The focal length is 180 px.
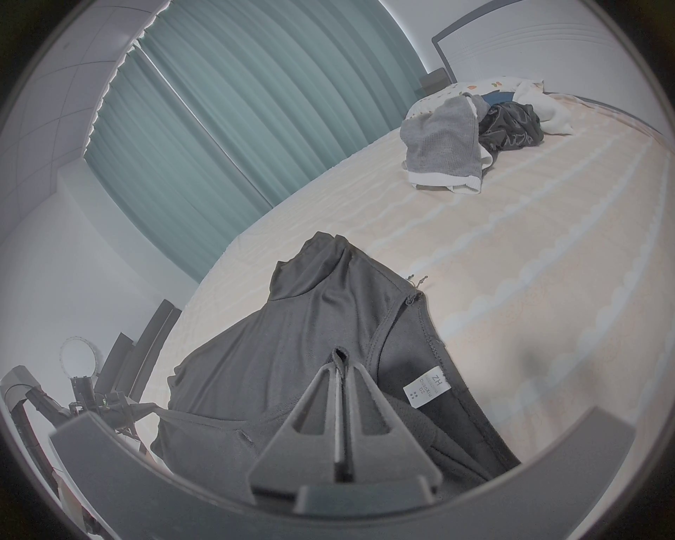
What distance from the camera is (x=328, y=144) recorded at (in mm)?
1258

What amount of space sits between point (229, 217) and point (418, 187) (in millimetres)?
1827

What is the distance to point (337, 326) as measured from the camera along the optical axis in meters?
0.196

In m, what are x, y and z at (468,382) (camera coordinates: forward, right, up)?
(0.099, 0.092, -0.079)

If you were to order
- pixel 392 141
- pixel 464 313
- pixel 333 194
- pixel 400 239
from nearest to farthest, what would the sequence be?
pixel 464 313 → pixel 400 239 → pixel 333 194 → pixel 392 141

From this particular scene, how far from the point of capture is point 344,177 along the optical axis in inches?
26.67

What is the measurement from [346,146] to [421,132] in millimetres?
1248

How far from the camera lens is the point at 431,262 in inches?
7.40

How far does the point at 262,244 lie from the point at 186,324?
1.644ft

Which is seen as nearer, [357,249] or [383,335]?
[383,335]

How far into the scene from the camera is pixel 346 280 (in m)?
0.230

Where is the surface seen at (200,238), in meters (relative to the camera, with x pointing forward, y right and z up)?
(1.758, -1.549, 0.356)

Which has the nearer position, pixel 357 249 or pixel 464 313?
pixel 464 313

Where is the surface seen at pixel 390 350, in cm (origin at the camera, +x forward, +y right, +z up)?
(14.4, 4.4, -6.8)

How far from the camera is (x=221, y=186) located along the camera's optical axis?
4.626 ft

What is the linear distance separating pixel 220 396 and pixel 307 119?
1617 millimetres

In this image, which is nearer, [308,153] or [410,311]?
[410,311]

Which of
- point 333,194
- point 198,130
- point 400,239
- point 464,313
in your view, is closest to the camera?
point 464,313

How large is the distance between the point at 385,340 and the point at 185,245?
8.367 feet

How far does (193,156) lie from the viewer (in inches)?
47.74

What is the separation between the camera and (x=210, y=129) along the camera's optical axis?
1.086 m

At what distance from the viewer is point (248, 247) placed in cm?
81.5

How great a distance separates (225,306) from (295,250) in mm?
267
